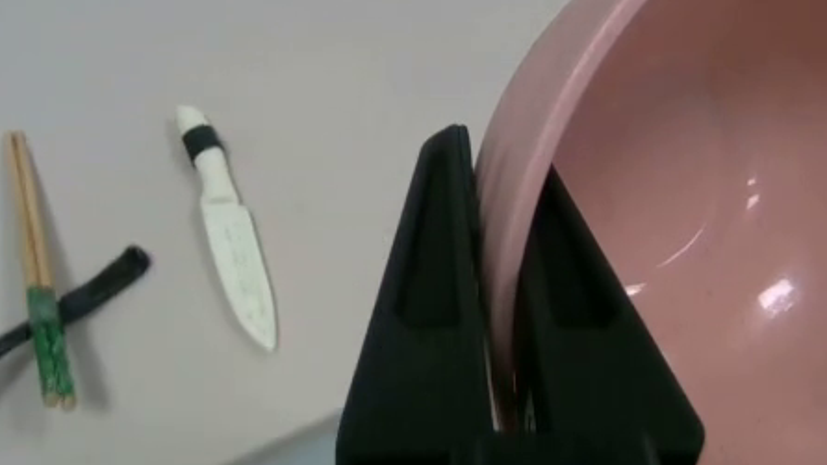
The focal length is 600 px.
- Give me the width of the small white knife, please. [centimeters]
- Approx. 2.9 centimeters.
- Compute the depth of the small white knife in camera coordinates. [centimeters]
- Approx. 36.1 centimeters.
